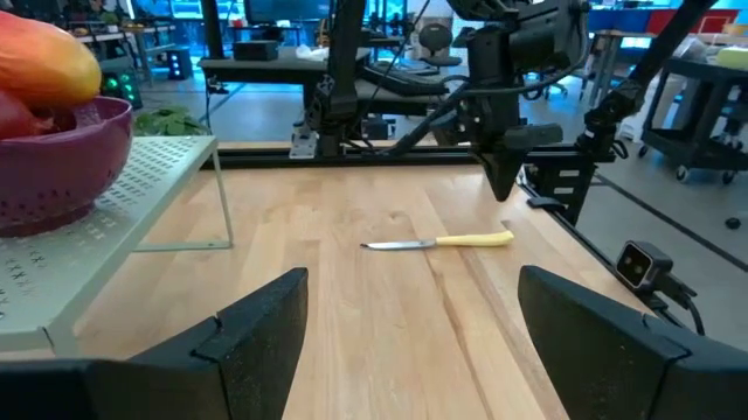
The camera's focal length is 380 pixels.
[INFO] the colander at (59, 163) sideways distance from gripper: left: 190 mm
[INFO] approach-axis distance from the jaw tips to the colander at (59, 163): 111 mm
